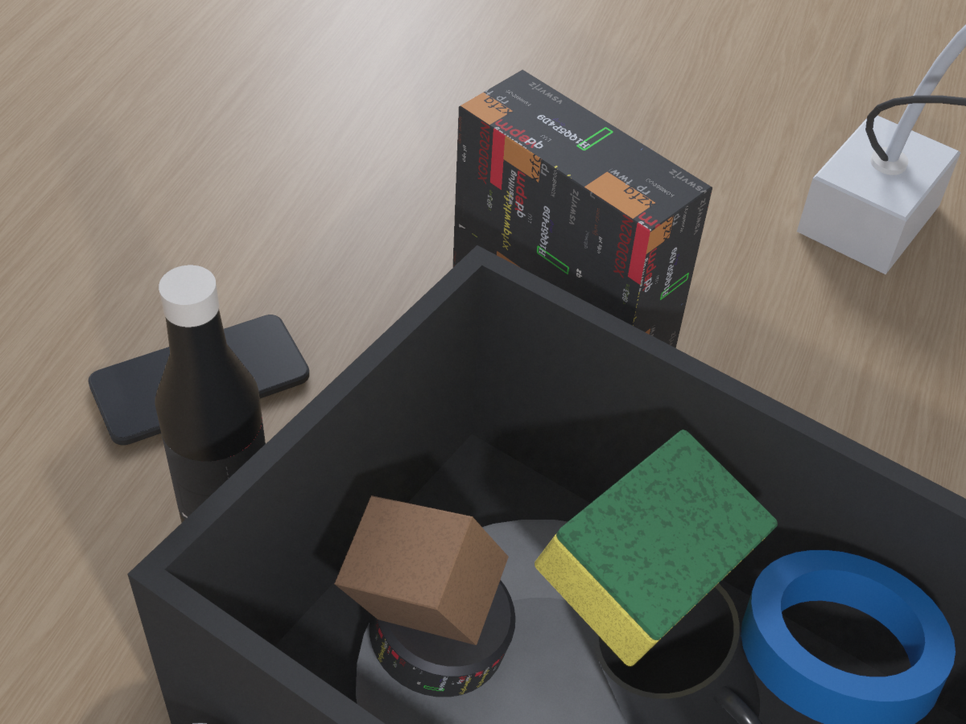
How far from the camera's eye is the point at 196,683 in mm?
695

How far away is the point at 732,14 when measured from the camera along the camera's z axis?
130.5 centimetres

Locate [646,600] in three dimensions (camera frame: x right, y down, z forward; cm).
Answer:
(8.2, 11.9, 65.7)

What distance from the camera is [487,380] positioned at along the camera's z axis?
880 millimetres

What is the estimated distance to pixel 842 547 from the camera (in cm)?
77.0

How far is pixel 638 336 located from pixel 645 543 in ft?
0.478

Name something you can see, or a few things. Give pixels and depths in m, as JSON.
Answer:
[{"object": "bottle", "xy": [203, 392], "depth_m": 0.737}, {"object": "sponge", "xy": [654, 545], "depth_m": 0.678}]

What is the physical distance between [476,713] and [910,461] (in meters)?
0.372

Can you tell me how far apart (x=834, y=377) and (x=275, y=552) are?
460 millimetres

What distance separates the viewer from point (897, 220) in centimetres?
102.3

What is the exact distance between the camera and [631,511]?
2.252 ft

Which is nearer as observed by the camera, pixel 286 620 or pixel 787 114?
pixel 286 620

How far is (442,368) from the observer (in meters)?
0.832

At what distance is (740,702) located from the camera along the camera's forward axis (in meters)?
0.689

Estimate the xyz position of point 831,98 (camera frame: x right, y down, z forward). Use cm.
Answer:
(32.4, -24.5, 122.0)

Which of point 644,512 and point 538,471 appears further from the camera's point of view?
point 538,471

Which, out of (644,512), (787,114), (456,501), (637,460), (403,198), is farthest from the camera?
(787,114)

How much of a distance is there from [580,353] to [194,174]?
45.8 cm
